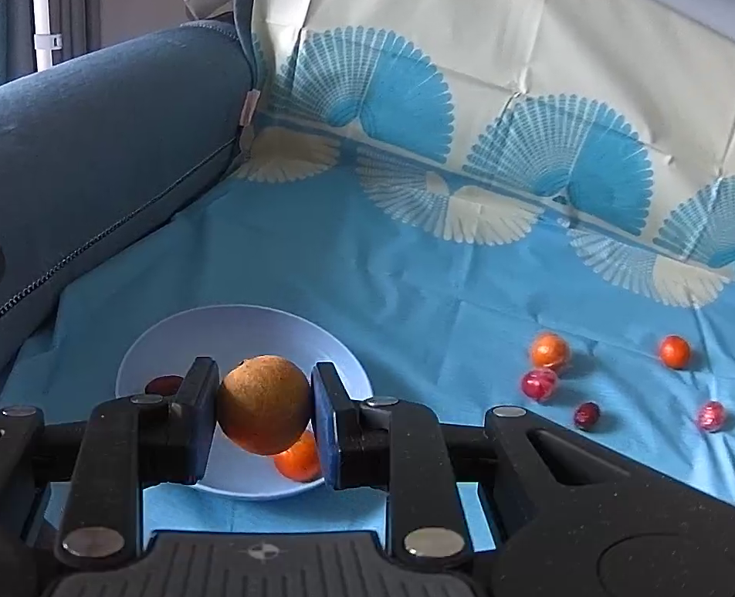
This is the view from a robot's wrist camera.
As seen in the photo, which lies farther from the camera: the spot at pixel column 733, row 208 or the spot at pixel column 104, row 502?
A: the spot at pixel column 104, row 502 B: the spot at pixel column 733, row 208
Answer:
B: the spot at pixel column 733, row 208
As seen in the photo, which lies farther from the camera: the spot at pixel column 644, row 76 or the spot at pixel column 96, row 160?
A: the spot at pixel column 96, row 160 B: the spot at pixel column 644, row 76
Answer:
B: the spot at pixel column 644, row 76
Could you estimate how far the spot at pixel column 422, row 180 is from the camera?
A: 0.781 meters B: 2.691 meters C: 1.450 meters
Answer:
A: 0.781 meters
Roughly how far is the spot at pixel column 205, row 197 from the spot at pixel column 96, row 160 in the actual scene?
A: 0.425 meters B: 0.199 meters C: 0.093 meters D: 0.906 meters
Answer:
B: 0.199 meters
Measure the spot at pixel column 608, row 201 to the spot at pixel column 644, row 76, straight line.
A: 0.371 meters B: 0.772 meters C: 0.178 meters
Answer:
C: 0.178 meters
